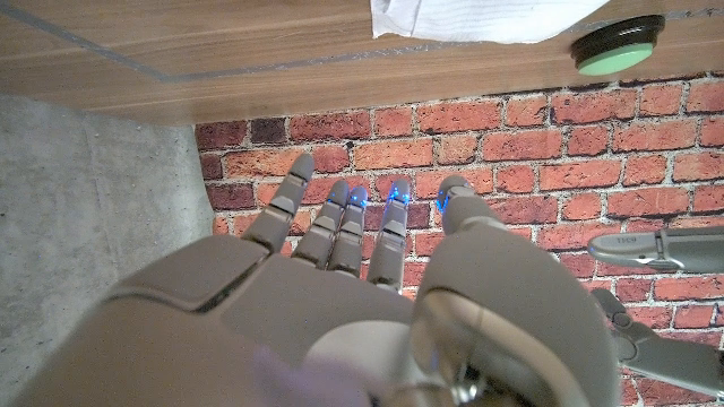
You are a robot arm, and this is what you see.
How far away does the point at (180, 87) sit from the point where this was shot? (Unit: centimetres) Number only.
37.5
Between the point at (324, 36) and the point at (594, 266), what's closest to the camera?
point at (324, 36)
Estimate how far from the lens the point at (536, 147) is. (Unit: centimetres) Number only.
57.5
How far does the camera sit from the point at (197, 118)? (Unit: centimetres) Number only.
54.6
Please give distance of the point at (180, 87) from the point at (584, 189). (Unit: centimetres) Number only.
82.1
does the camera sit more than 20 centimeters from the point at (380, 33)
Yes or no?
yes
